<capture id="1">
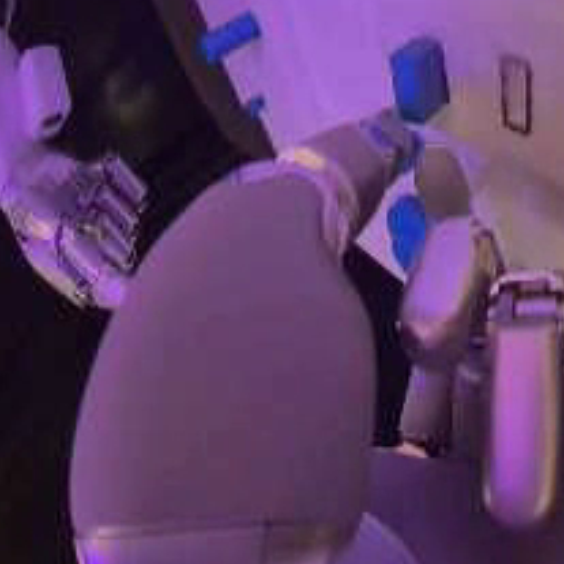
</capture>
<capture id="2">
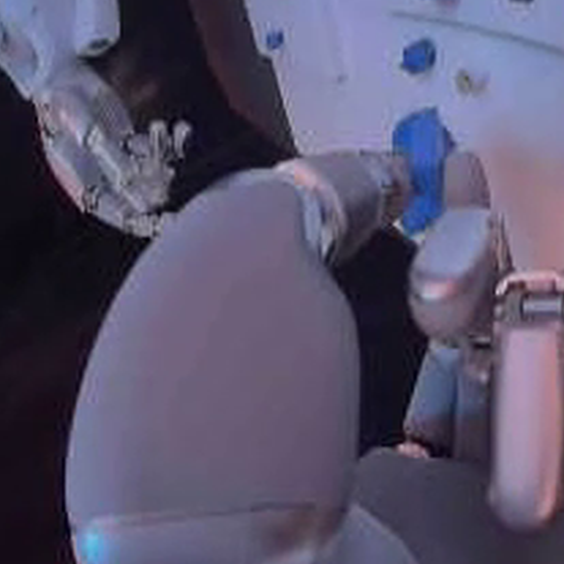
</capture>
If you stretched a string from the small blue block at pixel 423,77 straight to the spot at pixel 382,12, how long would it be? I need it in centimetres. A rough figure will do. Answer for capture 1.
4 cm
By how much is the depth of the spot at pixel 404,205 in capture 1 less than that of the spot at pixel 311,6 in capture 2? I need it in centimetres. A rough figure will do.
4 cm
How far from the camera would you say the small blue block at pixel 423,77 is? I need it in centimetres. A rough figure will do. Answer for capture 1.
12 cm
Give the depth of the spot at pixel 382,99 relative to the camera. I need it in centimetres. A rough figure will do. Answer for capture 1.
18 cm
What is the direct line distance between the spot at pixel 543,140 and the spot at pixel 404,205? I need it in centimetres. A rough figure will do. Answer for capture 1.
11 cm
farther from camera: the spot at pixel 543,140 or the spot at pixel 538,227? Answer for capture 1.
The spot at pixel 538,227
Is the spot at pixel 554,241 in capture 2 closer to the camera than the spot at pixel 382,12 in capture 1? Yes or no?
No
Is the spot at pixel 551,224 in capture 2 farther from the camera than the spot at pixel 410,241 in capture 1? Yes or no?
No
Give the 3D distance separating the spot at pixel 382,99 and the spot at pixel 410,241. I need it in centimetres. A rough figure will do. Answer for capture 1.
8 cm
